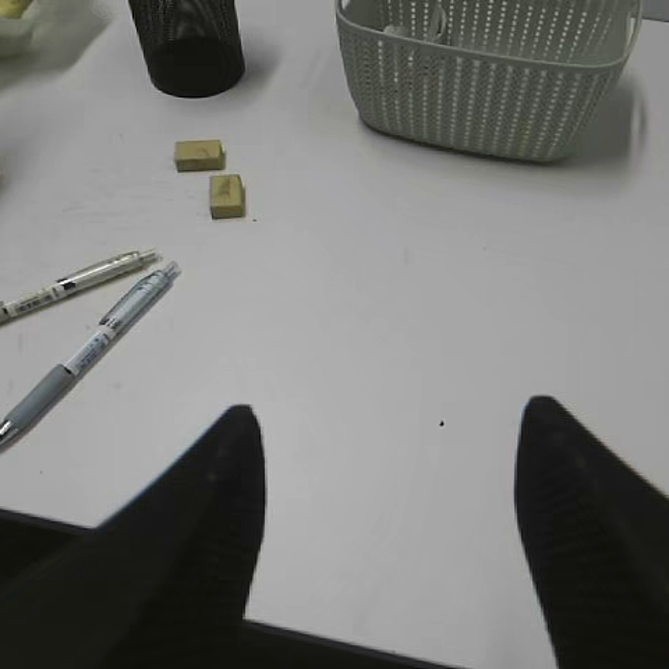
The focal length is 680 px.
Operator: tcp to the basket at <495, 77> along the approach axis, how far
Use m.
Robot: 0.368 metres.
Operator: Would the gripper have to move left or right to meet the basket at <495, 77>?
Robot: Right.
